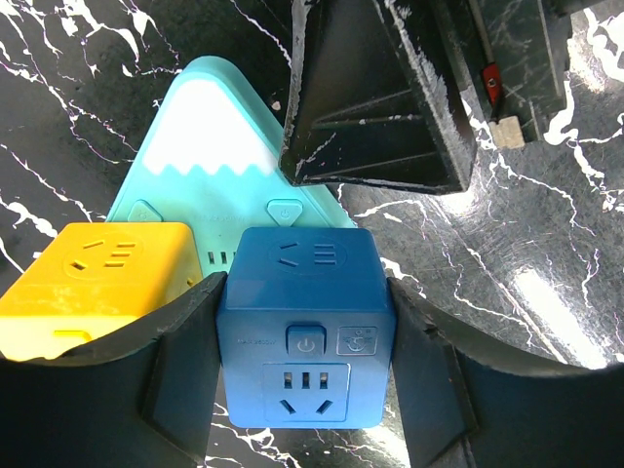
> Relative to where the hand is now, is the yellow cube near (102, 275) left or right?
left
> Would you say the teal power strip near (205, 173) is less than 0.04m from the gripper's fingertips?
no
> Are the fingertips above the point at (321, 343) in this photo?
yes
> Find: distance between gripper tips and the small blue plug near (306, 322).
0.030m
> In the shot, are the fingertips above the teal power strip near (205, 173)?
no
